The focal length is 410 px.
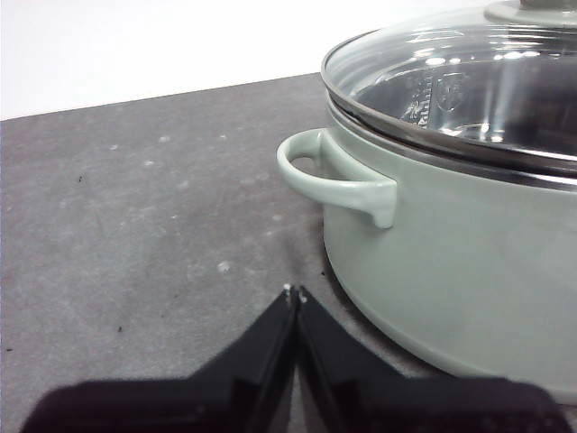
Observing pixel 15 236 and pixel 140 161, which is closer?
pixel 15 236

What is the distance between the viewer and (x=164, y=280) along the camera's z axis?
0.323 meters

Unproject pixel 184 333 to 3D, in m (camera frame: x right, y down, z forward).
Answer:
(-0.075, 0.079, 0.279)

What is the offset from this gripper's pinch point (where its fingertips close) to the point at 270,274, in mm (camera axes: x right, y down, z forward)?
(-19, 18, 186)

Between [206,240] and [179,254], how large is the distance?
0.027m

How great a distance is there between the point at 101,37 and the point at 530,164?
703 millimetres

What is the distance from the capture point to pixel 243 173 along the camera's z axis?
456mm

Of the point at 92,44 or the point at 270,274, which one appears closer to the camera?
the point at 270,274

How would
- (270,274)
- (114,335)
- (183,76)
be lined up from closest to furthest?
1. (114,335)
2. (270,274)
3. (183,76)

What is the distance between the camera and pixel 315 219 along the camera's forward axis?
37.2 cm

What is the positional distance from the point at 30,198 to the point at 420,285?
0.435 metres

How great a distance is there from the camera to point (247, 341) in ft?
0.307

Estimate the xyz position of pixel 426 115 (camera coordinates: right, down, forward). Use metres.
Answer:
(0.105, -0.082, 0.329)

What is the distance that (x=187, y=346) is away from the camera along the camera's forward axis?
0.883ft

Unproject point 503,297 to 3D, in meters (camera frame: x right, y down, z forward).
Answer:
(0.091, 0.035, 0.179)

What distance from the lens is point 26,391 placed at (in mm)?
251

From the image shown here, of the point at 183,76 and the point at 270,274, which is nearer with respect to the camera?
the point at 270,274

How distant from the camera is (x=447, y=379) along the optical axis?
58 millimetres

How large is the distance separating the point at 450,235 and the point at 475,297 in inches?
1.29

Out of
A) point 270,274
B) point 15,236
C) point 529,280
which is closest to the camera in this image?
point 529,280

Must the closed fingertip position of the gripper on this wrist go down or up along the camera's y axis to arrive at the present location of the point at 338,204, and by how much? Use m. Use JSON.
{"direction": "up", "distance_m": 0.033}

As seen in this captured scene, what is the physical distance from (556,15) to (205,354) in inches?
11.83

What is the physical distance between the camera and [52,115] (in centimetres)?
68.0

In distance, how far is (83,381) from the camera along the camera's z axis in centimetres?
25.4

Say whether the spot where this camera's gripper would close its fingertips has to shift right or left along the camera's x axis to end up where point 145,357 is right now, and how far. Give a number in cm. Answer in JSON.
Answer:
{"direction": "left", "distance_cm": 9.6}

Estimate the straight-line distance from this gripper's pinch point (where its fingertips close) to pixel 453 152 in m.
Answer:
0.088

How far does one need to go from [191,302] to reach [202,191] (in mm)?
160
